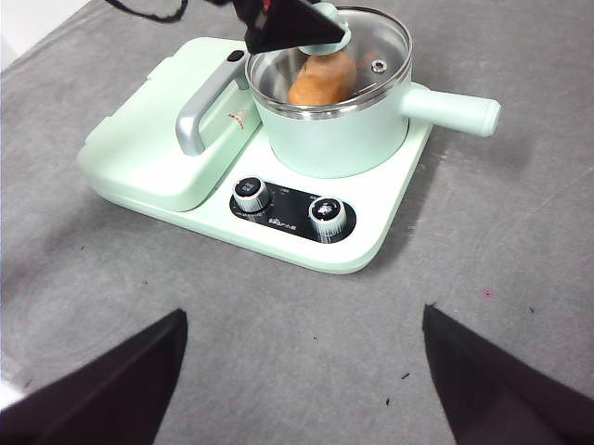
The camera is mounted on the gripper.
**Question:** remaining gripper advance to the potatoes at (322, 78) (m)?
**Answer:** 0.306

**Question:** Which way, and how far, should the hand shift sideways to be centered on the potatoes at (322, 78) (m)? Count right as positive.
**Answer:** 0.016

